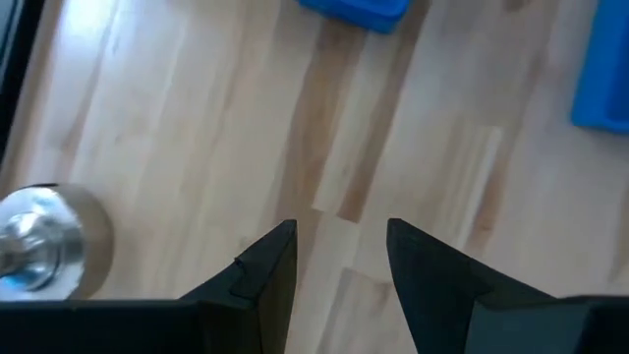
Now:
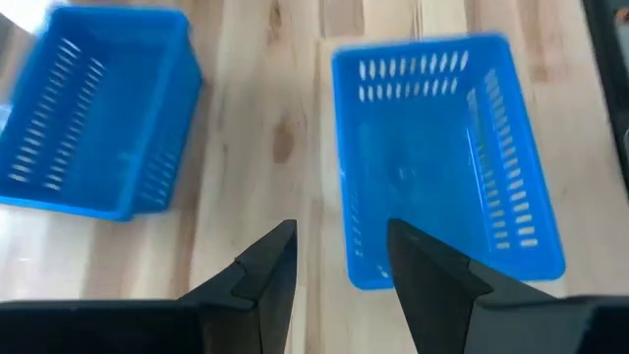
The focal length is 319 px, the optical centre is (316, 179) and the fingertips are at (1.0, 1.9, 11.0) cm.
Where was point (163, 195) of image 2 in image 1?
[393, 15]
